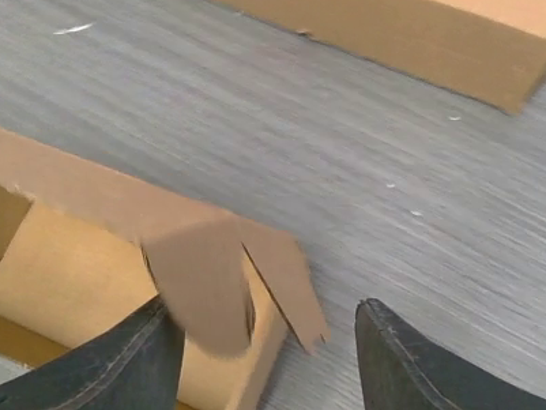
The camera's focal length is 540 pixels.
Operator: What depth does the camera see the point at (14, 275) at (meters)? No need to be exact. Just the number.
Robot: 0.31
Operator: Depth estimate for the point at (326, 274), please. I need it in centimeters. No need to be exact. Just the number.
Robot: 30
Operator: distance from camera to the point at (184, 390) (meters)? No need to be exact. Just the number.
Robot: 0.28
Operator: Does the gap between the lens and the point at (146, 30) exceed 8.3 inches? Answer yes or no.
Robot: yes
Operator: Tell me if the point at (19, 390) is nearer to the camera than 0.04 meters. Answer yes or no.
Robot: no
